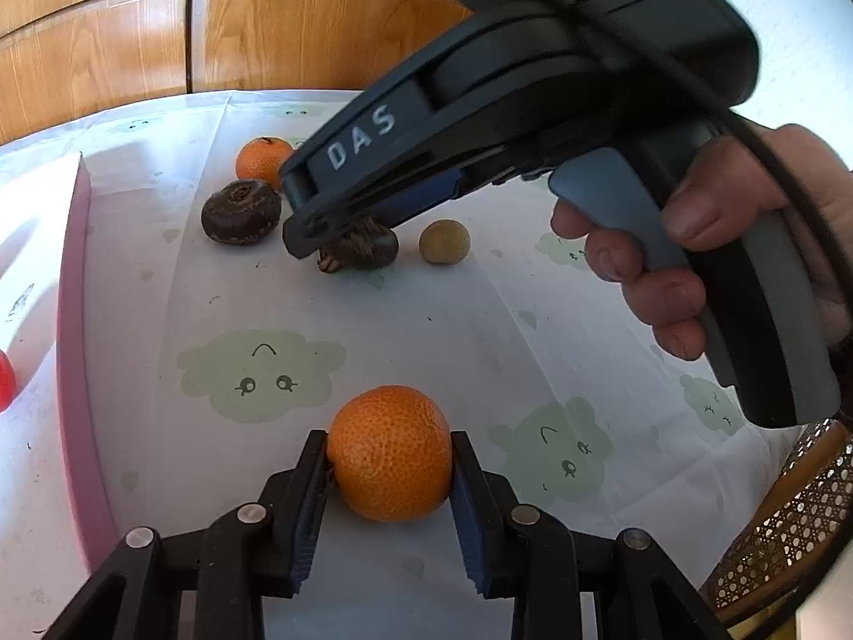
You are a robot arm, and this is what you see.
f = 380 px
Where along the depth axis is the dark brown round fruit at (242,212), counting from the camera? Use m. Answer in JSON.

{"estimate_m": 0.173}

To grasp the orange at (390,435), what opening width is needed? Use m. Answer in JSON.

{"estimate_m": 0.034}

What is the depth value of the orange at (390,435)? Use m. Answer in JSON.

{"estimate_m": 0.098}

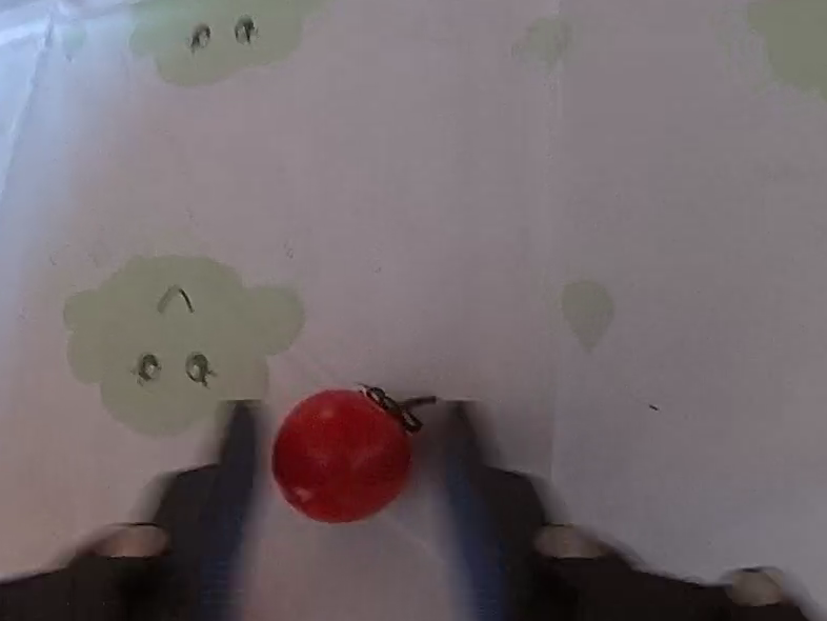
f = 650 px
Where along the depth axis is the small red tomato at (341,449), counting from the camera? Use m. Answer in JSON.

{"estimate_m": 0.109}

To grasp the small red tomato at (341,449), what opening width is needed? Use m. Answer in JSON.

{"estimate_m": 0.025}

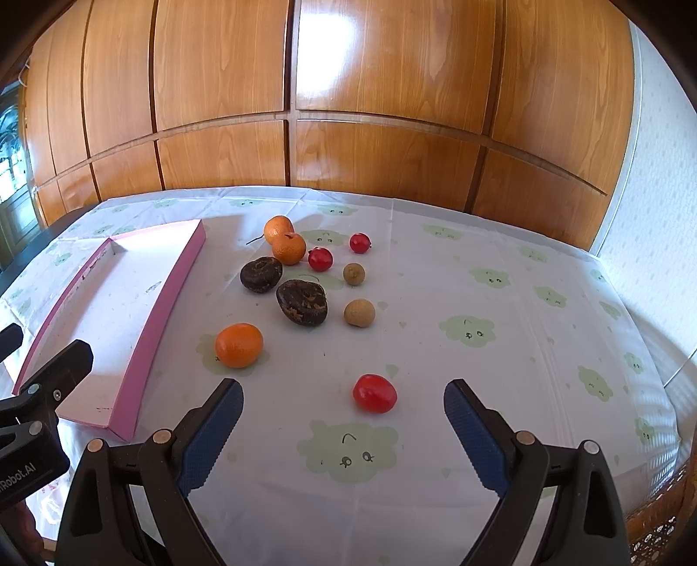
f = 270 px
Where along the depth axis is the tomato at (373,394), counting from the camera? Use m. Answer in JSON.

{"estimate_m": 0.173}

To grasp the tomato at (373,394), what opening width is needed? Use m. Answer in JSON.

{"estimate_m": 0.031}

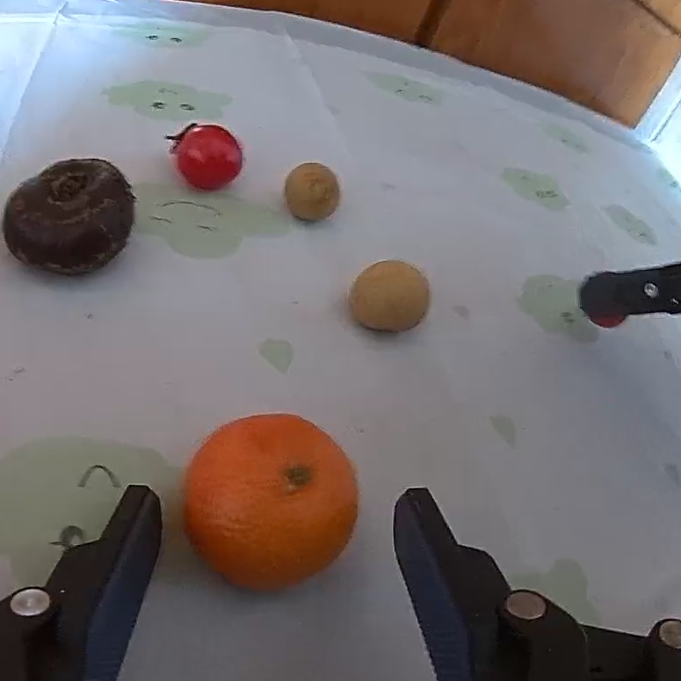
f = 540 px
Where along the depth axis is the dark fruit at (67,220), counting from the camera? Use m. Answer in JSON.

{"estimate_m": 0.149}

